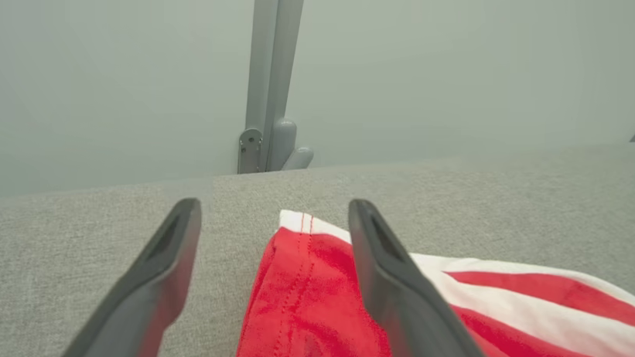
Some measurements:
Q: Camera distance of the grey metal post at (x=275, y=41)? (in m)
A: Around 0.515 meters
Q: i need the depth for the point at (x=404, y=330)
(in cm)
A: Around 7.3 centimeters
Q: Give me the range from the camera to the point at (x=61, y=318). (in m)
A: Around 0.146 meters
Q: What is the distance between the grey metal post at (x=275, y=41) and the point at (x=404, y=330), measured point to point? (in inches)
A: Around 19.6 inches
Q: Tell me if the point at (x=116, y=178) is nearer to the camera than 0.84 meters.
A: Yes
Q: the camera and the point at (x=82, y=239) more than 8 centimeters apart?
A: Yes
